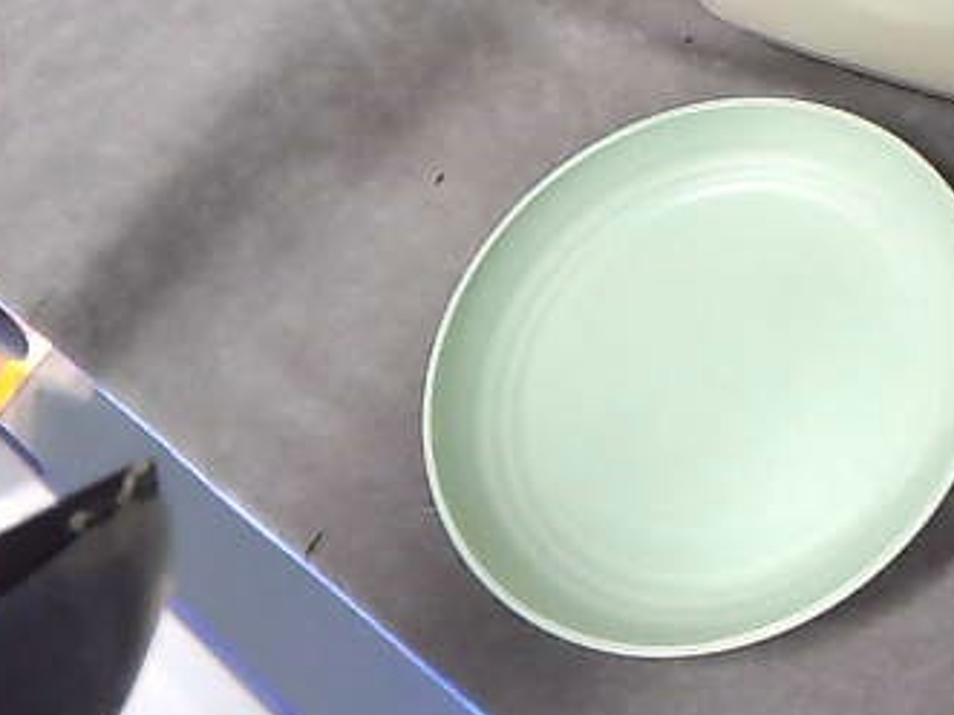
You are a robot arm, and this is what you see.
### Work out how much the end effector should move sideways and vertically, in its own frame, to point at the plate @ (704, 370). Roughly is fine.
Right 1 inch / down 5 inches.

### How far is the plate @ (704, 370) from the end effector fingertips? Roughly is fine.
About 12 inches.

